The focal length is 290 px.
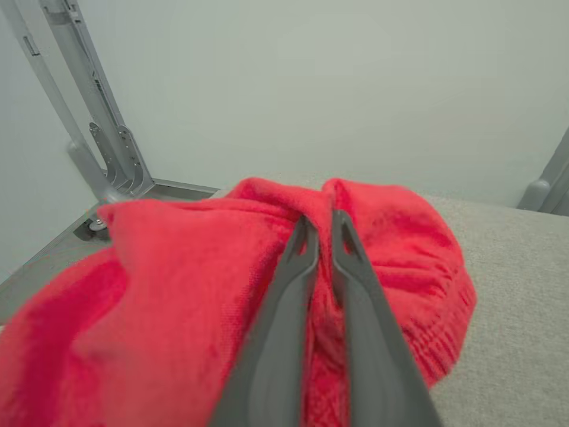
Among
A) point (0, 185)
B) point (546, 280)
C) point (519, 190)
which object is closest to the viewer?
point (546, 280)

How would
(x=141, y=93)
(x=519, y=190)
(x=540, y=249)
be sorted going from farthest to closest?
(x=141, y=93) > (x=519, y=190) > (x=540, y=249)

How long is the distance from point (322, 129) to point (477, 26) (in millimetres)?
330

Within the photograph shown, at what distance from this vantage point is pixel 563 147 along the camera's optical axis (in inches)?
18.27

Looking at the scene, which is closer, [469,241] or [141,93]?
[469,241]

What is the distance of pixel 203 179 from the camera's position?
0.895 metres

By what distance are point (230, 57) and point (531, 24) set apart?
53.5cm

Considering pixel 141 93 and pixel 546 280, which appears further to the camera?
pixel 141 93

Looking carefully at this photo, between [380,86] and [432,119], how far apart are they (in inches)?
4.70

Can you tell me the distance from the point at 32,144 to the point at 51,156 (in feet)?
0.162

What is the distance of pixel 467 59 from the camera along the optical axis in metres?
0.440

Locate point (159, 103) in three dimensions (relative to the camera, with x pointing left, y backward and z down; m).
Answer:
(0.317, -0.756, -0.281)

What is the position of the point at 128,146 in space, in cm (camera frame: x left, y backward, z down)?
(44.9, -87.2, -19.5)

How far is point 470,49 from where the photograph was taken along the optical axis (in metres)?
0.430

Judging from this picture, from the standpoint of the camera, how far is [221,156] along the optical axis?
2.626 ft

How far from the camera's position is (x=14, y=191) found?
0.637 meters

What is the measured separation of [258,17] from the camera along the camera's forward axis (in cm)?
52.8

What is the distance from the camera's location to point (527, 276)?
215mm

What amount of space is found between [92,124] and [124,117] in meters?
0.102

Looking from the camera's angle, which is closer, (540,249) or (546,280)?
(546,280)

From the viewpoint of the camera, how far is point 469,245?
0.244m

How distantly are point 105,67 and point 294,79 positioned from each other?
0.499 metres

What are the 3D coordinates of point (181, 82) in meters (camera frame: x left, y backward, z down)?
(0.241, -0.688, -0.308)
